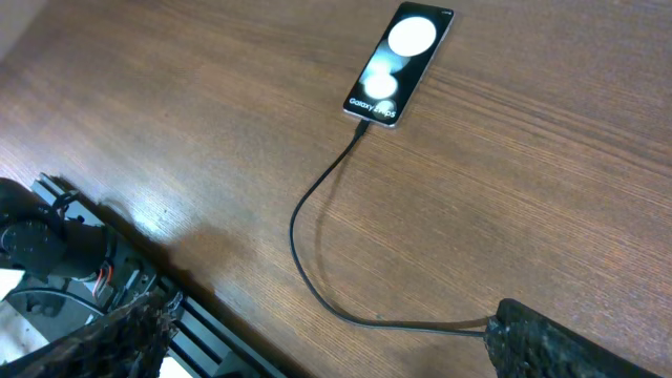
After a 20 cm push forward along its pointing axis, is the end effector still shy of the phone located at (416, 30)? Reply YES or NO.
YES

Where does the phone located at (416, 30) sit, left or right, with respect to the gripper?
right

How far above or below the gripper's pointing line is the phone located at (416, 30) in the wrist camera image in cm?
7.3 up

